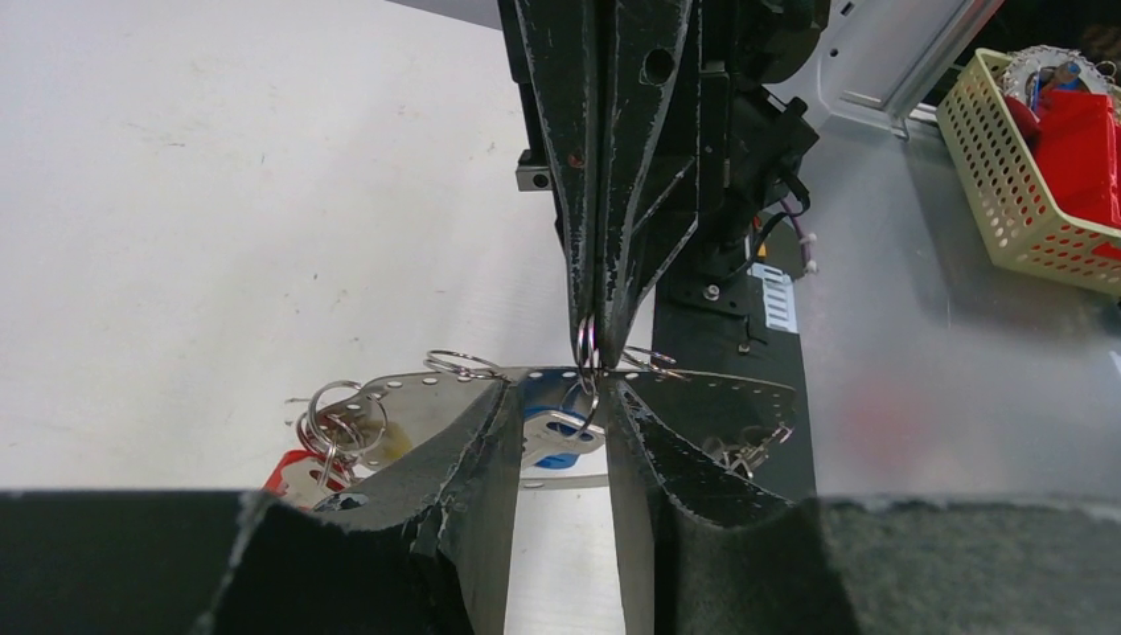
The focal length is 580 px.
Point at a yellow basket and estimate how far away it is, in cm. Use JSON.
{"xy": [1041, 244], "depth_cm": 54.5}
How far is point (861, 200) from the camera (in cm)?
60.6
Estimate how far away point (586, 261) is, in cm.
15.5
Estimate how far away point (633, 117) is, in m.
0.15
